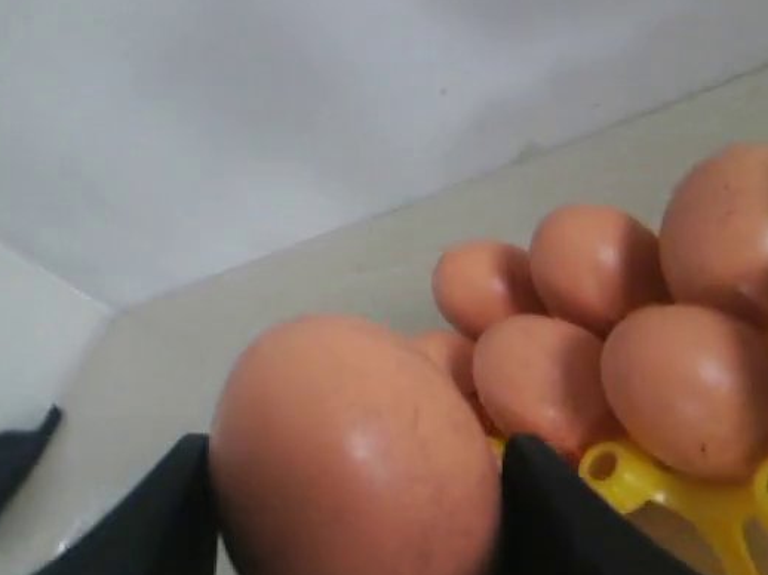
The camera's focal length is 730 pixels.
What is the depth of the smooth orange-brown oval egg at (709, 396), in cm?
17.2
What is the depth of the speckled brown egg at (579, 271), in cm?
23.0
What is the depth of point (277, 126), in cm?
51.9
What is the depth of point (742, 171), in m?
0.202
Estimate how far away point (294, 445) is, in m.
0.094
